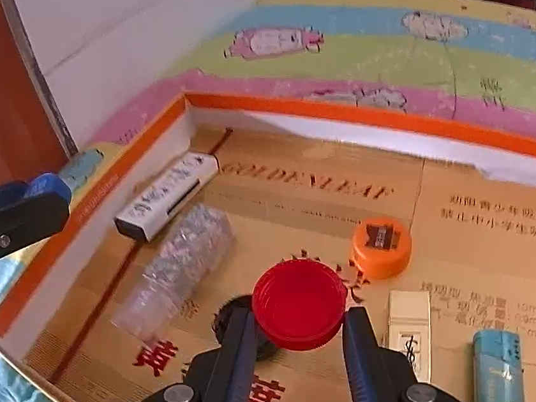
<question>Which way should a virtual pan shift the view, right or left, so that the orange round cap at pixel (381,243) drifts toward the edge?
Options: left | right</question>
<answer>left</answer>
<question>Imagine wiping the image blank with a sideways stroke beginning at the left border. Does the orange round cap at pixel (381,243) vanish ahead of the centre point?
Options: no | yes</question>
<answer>no</answer>
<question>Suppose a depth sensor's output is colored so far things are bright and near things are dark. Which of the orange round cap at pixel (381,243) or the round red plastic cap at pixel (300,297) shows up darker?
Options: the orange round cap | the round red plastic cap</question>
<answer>the round red plastic cap</answer>
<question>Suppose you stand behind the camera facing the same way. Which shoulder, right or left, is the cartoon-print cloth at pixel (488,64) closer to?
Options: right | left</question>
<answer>right</answer>
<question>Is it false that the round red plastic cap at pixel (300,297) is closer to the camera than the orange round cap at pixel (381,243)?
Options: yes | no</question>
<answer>no</answer>
